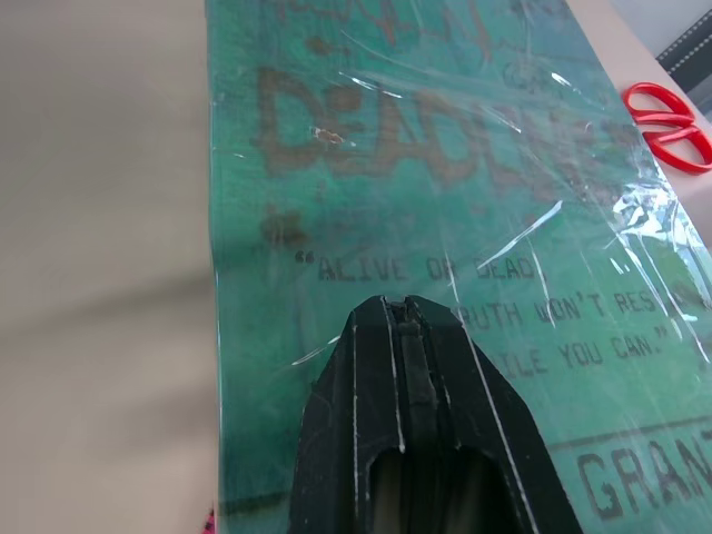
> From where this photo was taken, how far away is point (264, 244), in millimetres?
109mm
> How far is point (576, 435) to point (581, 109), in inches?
5.3in
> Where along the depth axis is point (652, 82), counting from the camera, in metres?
0.351m
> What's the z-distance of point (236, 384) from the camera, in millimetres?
93mm
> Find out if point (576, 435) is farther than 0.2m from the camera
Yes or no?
no
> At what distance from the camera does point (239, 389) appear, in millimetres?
92mm
